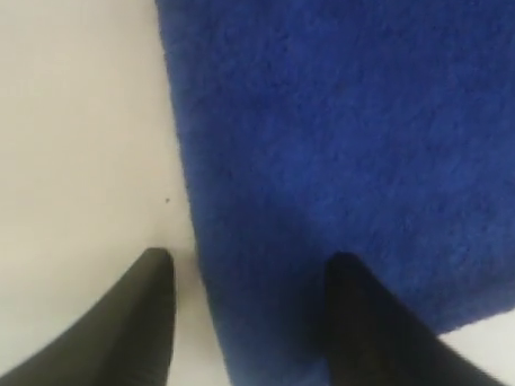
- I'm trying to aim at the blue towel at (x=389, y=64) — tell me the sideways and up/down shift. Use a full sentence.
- The in-plane displacement between the gripper axis and the blue towel amounts to 32 mm to the right and 45 mm up.
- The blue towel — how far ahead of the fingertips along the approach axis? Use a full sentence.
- The forward offset of the blue towel from the gripper's fingertips along the gripper's axis is 19 mm.
